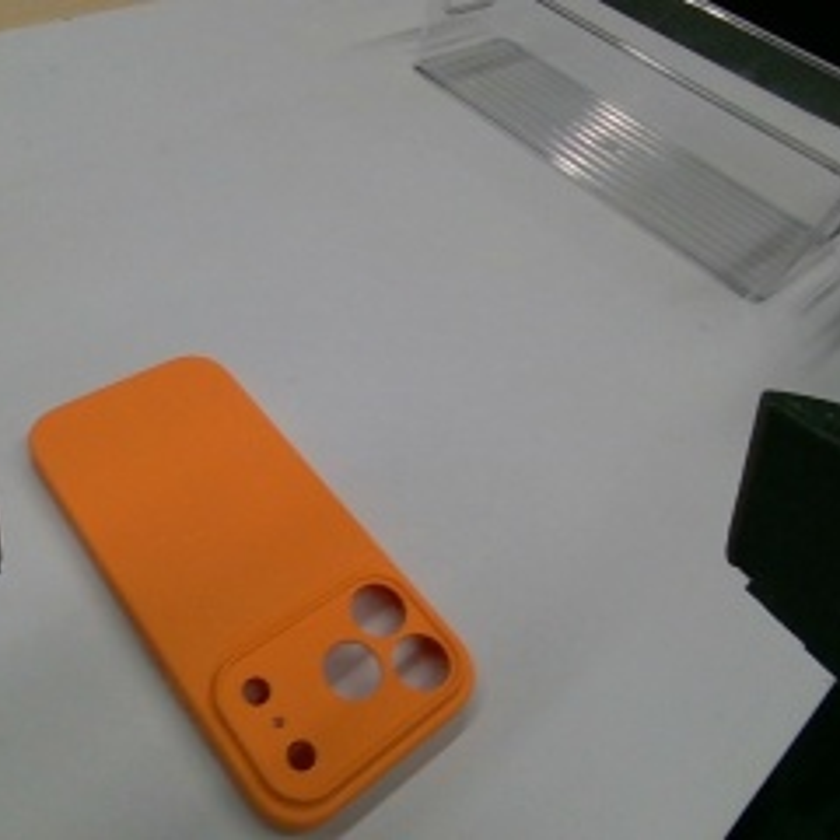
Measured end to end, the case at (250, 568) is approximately 6.0 inches.
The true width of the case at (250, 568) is 3.0 inches.
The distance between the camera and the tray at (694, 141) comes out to 15.8 inches.
